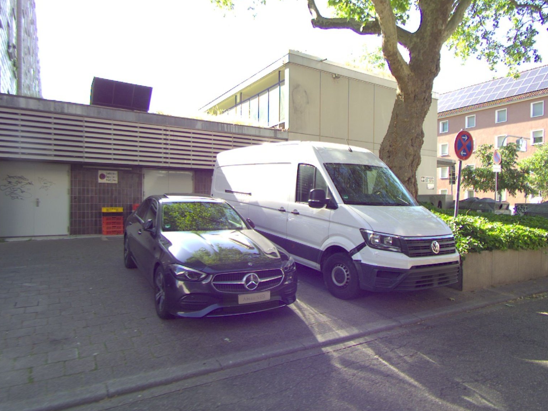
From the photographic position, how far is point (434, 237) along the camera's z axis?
539cm

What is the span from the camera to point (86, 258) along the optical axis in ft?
23.7

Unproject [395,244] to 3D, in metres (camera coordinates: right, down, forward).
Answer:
(1.74, 0.54, 5.15)

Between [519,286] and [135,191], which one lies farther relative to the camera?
[135,191]

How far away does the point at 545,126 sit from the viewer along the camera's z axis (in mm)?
36777

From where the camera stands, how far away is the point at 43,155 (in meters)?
9.91

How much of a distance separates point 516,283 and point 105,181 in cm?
1149

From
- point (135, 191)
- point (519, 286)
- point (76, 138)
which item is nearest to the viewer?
point (519, 286)

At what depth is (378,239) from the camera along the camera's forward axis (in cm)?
520

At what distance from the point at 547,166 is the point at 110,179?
108 feet

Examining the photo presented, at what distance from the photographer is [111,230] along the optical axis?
453 inches

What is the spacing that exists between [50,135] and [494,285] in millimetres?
11545

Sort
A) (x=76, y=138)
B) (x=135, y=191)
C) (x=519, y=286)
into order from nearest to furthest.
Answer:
(x=519, y=286)
(x=76, y=138)
(x=135, y=191)

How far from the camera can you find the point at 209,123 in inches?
497

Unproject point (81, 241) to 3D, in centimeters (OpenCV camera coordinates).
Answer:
(-518, 94, 927)

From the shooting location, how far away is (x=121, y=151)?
11.1 meters

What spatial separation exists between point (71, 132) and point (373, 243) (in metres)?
9.44

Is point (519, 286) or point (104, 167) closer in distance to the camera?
point (519, 286)

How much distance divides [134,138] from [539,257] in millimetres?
11247

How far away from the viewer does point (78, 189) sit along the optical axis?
11.2 m

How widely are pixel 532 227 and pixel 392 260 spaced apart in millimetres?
5403

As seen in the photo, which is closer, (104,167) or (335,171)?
(335,171)

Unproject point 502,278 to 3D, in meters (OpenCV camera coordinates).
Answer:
(4.52, 1.38, 7.22)
